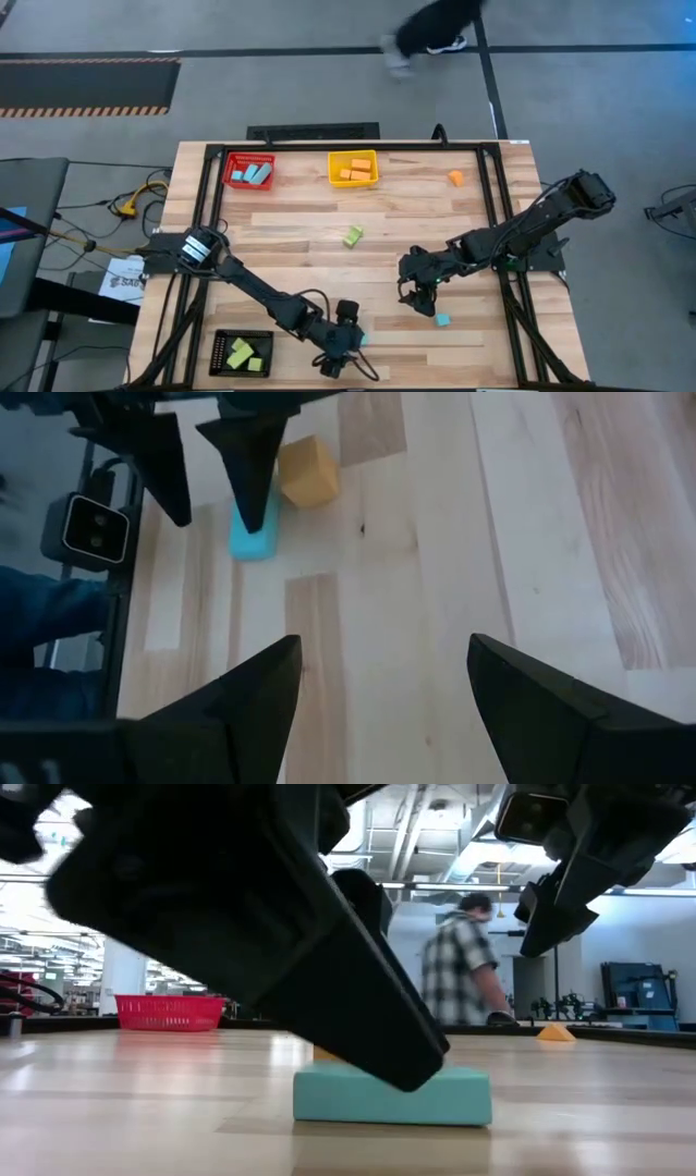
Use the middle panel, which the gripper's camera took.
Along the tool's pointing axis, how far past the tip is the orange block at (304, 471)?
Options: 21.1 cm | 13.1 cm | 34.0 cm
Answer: 13.1 cm
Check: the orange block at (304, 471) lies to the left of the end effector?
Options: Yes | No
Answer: Yes
